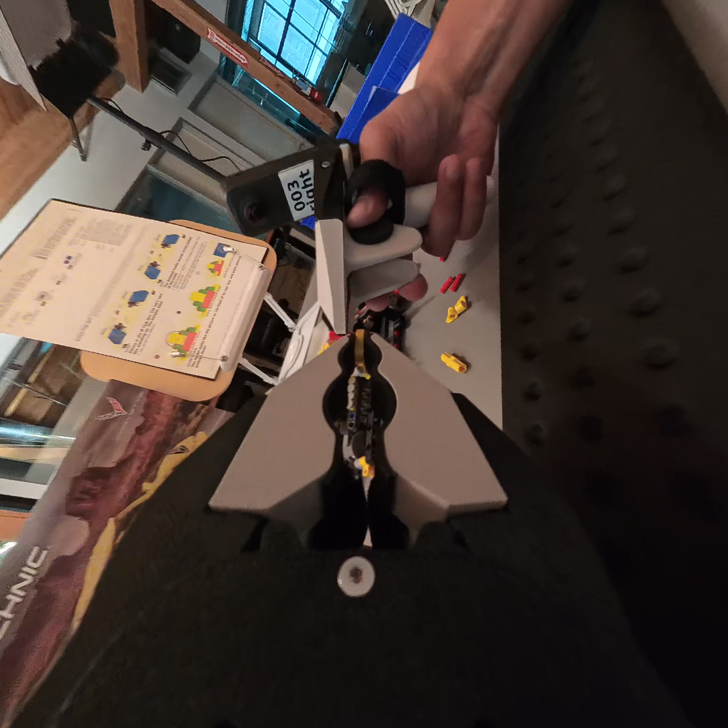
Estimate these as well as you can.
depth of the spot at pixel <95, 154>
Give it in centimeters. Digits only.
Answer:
358.3
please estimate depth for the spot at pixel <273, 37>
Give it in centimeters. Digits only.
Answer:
499.8
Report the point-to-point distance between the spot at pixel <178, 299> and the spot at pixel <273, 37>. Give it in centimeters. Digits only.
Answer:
696.2
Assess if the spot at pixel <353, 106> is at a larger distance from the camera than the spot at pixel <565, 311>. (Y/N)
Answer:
Y.
